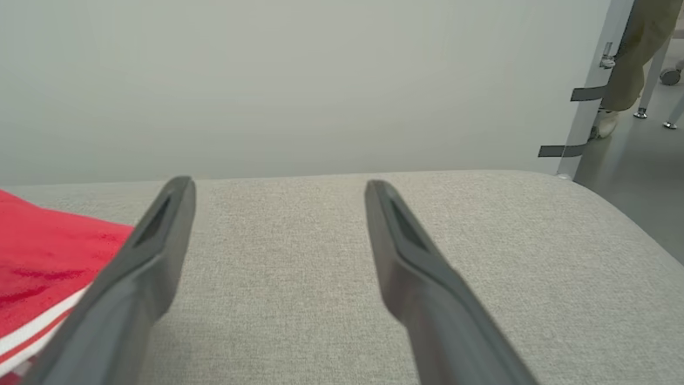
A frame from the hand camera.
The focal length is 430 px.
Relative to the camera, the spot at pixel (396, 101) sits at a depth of 65 cm.
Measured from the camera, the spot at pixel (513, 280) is 37 cm away.
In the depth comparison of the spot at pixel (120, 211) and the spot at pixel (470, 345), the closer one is the spot at pixel (470, 345).
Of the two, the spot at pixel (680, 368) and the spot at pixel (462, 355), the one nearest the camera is the spot at pixel (462, 355).
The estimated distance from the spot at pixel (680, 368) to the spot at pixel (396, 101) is 44 cm.
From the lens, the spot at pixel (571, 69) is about 64 cm away.
